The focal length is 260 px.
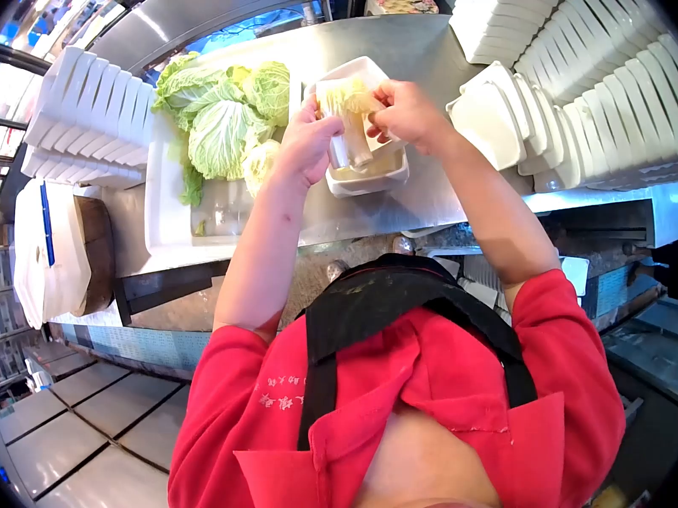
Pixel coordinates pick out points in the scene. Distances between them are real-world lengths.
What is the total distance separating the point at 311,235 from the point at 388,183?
0.19 metres

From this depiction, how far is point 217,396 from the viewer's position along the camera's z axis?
0.18 m

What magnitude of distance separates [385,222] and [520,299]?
11.47 inches

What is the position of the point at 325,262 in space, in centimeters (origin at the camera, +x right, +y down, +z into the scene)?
(-6.5, 4.0, 130.4)

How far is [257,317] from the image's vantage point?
0.954 ft

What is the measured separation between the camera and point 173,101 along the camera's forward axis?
1.212 ft

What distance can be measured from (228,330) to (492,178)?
0.34m

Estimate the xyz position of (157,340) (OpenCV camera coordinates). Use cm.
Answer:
(-131.8, 63.9, 148.7)

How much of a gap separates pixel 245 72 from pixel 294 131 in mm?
328

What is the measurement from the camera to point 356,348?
21.3cm

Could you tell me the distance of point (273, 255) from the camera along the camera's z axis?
290 millimetres

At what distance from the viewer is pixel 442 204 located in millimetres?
469

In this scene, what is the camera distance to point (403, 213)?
475mm

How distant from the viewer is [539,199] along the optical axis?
17.41 inches

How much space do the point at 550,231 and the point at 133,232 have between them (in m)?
1.75

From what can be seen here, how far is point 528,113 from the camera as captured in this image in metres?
0.32

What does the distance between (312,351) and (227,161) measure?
0.37 m

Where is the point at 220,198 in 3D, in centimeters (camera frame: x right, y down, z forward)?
(-25.4, -12.0, 51.0)
